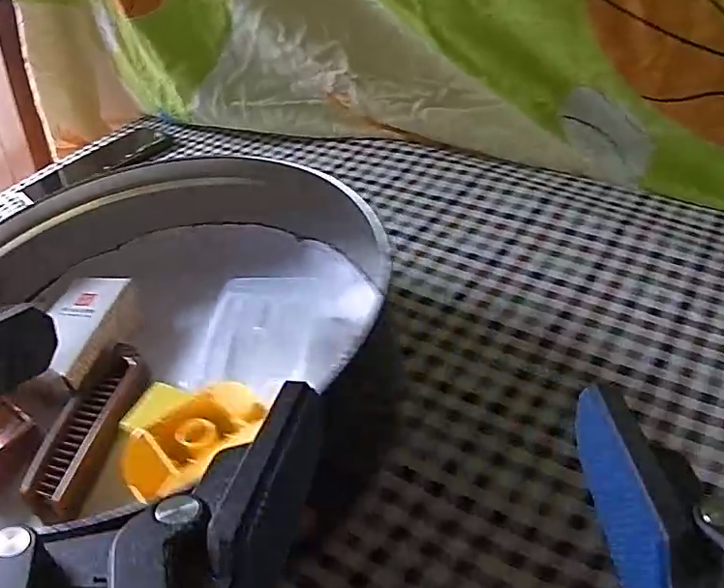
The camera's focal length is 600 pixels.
(1) What's the difference between how far the surface at (621, 192) is and how far the surface at (696, 442) is from the camera?
A. 9 centimetres B. 16 centimetres C. 5 centimetres D. 29 centimetres
Solution: B. 16 centimetres
(2) The surface at (65, 60) is how far from the camera?
A. 63 centimetres B. 98 centimetres
Solution: A. 63 centimetres
(3) what is distance of the surface at (337, 520) to the camera
A. 4 centimetres B. 7 centimetres C. 12 centimetres D. 21 centimetres
Solution: D. 21 centimetres
